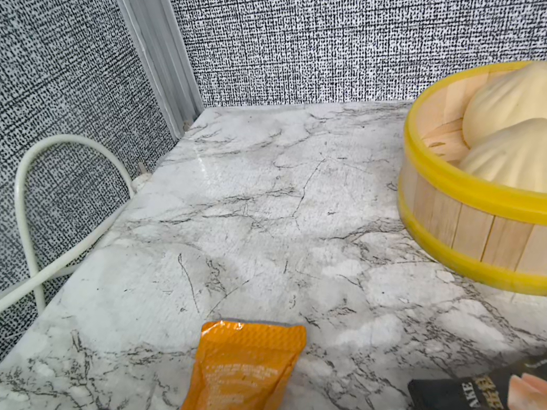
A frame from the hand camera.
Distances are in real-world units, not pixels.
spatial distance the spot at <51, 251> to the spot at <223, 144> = 8 in
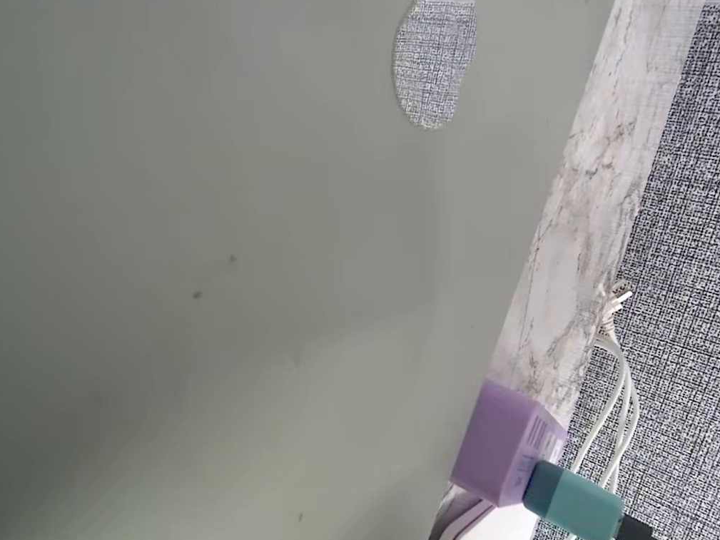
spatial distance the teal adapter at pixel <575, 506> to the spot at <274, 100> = 10 in
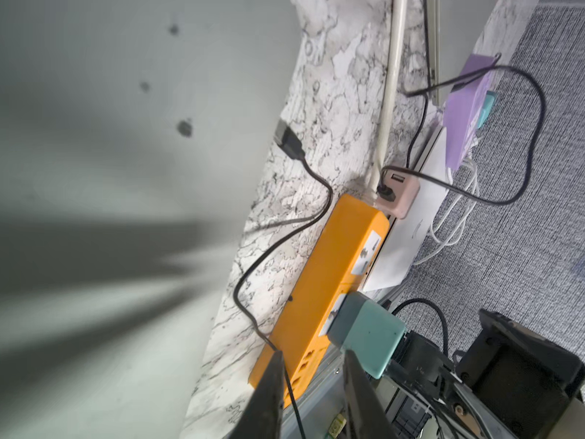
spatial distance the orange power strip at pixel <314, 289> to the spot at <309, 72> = 5 in
